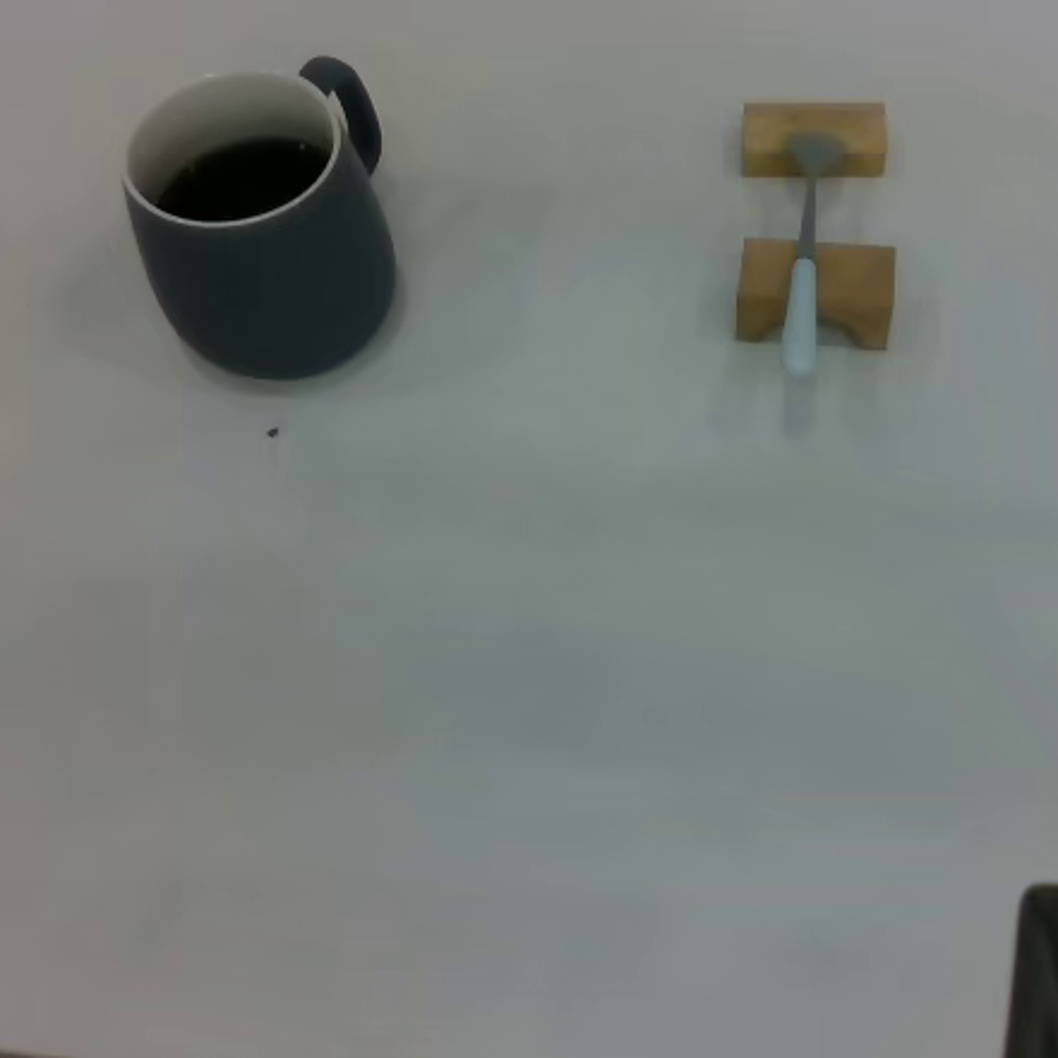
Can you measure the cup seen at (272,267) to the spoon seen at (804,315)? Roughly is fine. 202 mm.
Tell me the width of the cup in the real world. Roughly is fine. 91 mm.
